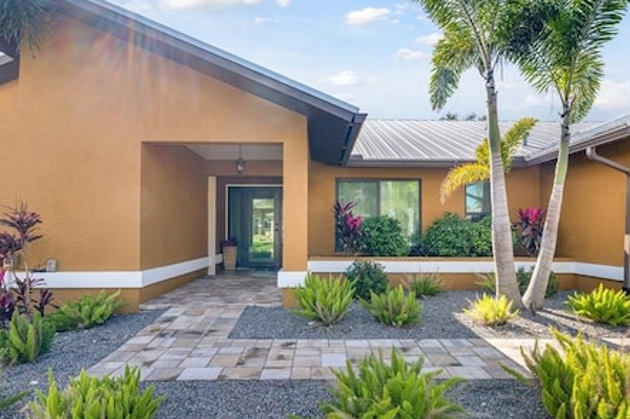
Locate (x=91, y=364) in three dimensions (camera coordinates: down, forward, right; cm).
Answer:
(164, 426, -236)

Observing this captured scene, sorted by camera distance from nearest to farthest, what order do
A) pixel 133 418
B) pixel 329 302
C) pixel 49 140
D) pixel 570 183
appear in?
1. pixel 133 418
2. pixel 329 302
3. pixel 49 140
4. pixel 570 183

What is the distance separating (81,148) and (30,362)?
3574 millimetres

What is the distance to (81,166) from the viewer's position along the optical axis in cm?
663

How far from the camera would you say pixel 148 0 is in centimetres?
797

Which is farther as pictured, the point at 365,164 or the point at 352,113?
the point at 365,164

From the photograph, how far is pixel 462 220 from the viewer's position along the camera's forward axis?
9336 mm

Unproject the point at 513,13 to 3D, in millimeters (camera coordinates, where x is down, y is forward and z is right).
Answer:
(-2766, 5715, 2822)

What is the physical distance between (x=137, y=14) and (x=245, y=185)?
6.35 meters

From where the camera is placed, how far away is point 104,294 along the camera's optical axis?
6.28 meters

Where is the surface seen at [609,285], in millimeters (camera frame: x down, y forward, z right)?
(1487, 7573, 5722)

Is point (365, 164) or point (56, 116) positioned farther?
point (365, 164)

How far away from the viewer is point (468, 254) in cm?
871

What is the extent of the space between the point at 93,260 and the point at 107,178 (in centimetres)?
133

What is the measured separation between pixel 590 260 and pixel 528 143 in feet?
14.2

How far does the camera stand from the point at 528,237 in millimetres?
8522

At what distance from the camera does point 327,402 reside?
2.91 m

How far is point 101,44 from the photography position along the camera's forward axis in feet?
22.1

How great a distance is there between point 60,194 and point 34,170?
0.56 m

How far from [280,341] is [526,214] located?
6423 mm

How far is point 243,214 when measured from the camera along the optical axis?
12.2m

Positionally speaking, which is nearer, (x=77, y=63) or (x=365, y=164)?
(x=77, y=63)

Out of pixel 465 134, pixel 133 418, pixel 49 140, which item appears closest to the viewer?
pixel 133 418
